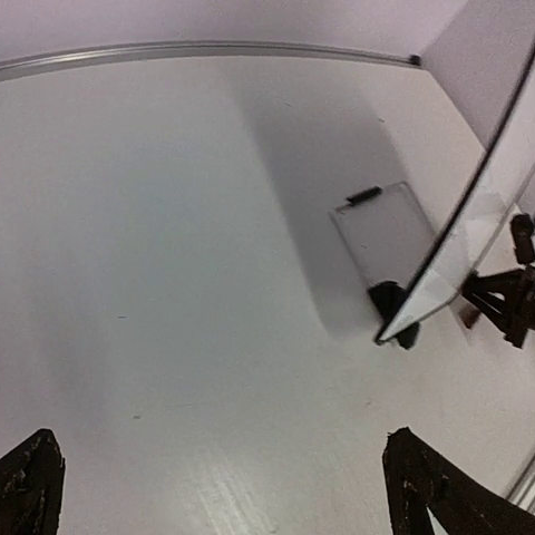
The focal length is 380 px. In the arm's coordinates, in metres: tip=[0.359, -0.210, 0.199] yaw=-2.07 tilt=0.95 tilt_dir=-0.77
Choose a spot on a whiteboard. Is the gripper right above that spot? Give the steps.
Whiteboard: pixel (445, 255)
Where the gripper would land: (138, 437)
Gap right in the picture: about 0.211 m
Gap up in the picture: about 0.127 m
Picture right, in the arm's axes = (cos(yaw), sin(yaw)) = (cos(-2.07), sin(-2.07)) = (-0.479, -0.878)
Picture up, in the arm's axes = (-sin(yaw), cos(yaw)) = (0.878, -0.479)
Move = gap right * picture right + gap up * picture up = 0.211 * (-0.479, -0.878) + 0.127 * (0.878, -0.479) = (0.010, -0.246) m
Target = tip + move = (0.359, -0.210) + (0.010, -0.246) = (0.369, -0.456) m
Distance to move = sqrt(0.010^2 + (-0.246)^2) = 0.246 m
Lined up (within 0.02 m)? 0.246 >= 0.02, so no
